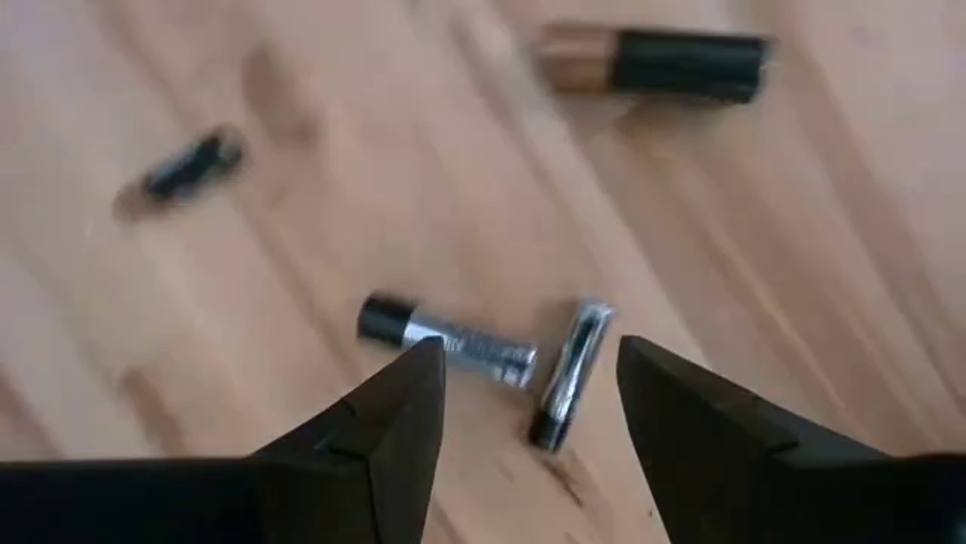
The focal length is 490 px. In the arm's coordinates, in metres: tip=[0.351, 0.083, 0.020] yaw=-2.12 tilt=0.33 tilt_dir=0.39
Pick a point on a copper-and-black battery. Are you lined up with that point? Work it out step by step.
Copper-and-black battery: at (651, 61)
Going straight down, the gripper lands at: (554, 329)
Gap right in the image ≈ 0.021 m
Gap up in the image ≈ 0.066 m
Image right, in the arm's axes = (cos(yaw), sin(yaw)) = (cos(-2.12), sin(-2.12)) = (-0.522, -0.853)
Image up, in the arm's axes = (-sin(yaw), cos(yaw)) = (0.853, -0.522)
Move = gap right · image right + gap up · image up = 0.021 · (-0.522, -0.853) + 0.066 · (0.853, -0.522) = (0.045, -0.052) m
Goal = tip + move = (0.351, 0.083) + (0.045, -0.052) = (0.396, 0.031) m
Distance to move = √(0.045² + (-0.052)²) = 0.069 m
Lined up (within 0.02 m)? 0.069 ≥ 0.02, so no
